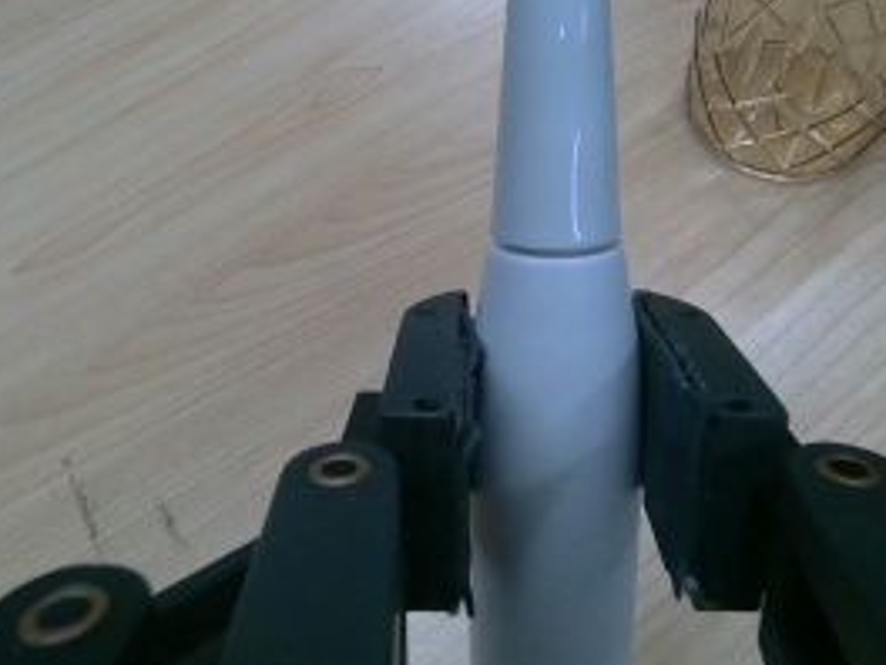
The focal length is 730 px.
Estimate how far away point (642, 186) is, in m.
0.257
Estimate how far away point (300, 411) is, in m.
0.228
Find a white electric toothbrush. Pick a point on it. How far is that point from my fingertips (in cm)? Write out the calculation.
Where the fingertips would meet: at (539, 361), depth ≈ 11.4 cm
White electric toothbrush: at (558, 502), depth ≈ 9.4 cm
Ahead = object depth - fingertip depth = 9.4 - 11.4 = -2.0 cm
Right of the fingertips ≈ 0.1 cm
Down from the fingertips ≈ 1.7 cm
Total distance = √(ahead² + right² + down²) = √((-2.0)² + 0.1² + 1.7²) = 2.6 cm
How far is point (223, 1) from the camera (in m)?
0.323
